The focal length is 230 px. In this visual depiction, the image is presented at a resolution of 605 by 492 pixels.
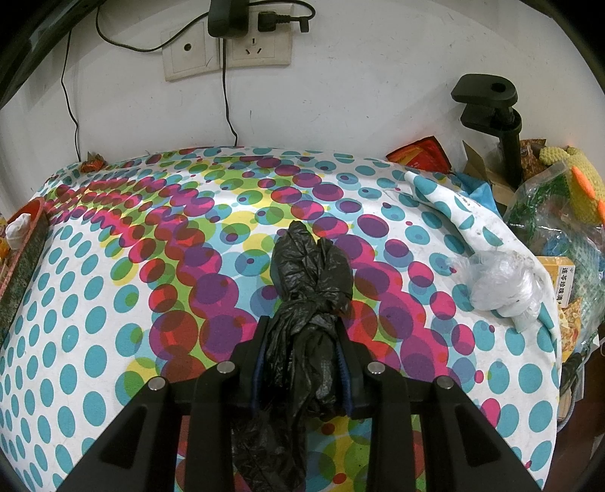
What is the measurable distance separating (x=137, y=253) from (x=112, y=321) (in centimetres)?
6.5

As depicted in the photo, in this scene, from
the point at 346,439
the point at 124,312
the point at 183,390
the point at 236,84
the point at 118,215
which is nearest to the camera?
the point at 183,390

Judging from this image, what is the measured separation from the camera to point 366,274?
155 mm

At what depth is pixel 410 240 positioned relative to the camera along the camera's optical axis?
0.585 ft

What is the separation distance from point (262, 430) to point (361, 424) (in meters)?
0.053

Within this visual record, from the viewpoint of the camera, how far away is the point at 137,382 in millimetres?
100

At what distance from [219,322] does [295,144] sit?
24.6 cm

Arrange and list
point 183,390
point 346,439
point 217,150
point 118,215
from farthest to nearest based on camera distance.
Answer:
1. point 217,150
2. point 118,215
3. point 346,439
4. point 183,390

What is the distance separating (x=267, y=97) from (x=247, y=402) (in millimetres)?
300

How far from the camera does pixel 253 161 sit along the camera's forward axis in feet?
0.846

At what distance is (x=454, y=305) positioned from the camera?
13.8 cm

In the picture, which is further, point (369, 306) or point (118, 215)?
point (118, 215)

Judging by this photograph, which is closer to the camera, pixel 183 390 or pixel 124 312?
pixel 183 390

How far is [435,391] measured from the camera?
0.197 ft

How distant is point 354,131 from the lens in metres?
0.255

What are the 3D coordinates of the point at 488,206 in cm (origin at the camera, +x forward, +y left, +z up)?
(20.3, -22.7, 6.5)

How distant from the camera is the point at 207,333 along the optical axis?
12.5 centimetres

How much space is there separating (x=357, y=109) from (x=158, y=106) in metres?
0.278

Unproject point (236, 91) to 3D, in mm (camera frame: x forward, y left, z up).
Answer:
(226, 77, 213)

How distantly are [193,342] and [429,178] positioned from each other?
1.024 feet

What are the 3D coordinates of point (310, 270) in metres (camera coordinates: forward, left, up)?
(0.111, -0.006, -0.004)

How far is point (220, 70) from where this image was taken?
201mm
